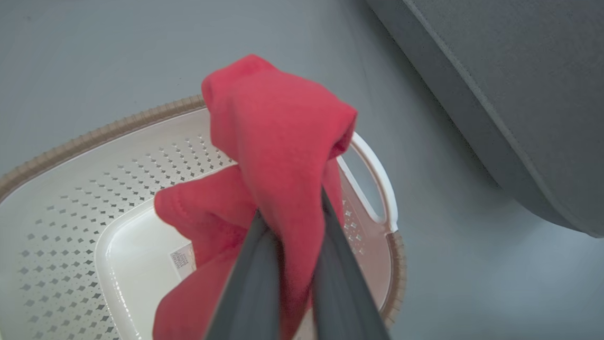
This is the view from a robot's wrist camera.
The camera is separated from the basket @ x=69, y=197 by 0.221 m.
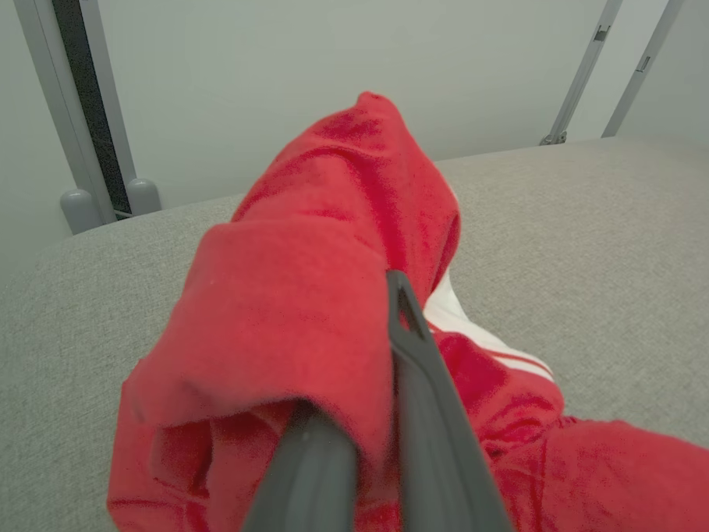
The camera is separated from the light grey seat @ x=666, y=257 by 0.312 m.
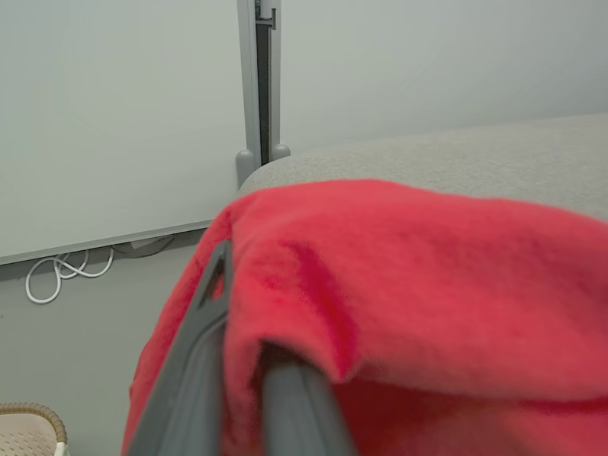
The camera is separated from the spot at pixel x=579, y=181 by 0.412 m.
